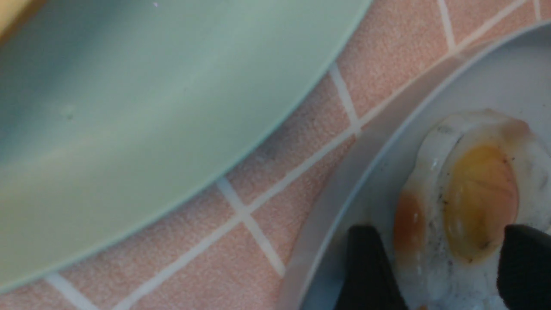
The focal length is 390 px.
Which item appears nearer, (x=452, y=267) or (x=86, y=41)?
(x=86, y=41)

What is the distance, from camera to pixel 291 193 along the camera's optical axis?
0.404ft

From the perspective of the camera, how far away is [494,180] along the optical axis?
132mm

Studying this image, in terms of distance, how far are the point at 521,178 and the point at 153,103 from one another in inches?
4.90

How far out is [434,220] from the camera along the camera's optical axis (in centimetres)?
12.2

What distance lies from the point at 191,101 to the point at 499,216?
0.11 meters

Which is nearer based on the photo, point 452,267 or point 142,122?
point 142,122

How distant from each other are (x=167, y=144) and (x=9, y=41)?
35 mm

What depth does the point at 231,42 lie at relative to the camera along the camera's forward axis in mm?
94

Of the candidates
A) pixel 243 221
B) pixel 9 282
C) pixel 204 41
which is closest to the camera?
pixel 9 282

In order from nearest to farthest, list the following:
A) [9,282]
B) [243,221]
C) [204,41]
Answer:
[9,282] → [204,41] → [243,221]

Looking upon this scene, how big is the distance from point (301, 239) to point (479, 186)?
2.44 inches

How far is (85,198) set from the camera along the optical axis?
8.1cm

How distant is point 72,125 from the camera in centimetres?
8.4

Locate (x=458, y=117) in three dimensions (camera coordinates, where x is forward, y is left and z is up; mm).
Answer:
(130, -58, 15)

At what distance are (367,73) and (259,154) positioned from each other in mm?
45

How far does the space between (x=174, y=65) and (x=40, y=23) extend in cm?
2.7

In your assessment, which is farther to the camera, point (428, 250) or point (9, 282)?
point (428, 250)

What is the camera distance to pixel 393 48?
130mm

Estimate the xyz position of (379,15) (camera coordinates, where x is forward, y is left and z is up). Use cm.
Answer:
(12.4, -3.0, 4.7)

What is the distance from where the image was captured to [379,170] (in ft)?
0.40

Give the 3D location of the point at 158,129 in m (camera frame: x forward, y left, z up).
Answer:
(0.089, 0.028, 0.007)

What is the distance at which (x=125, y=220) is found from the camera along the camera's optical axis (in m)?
0.08
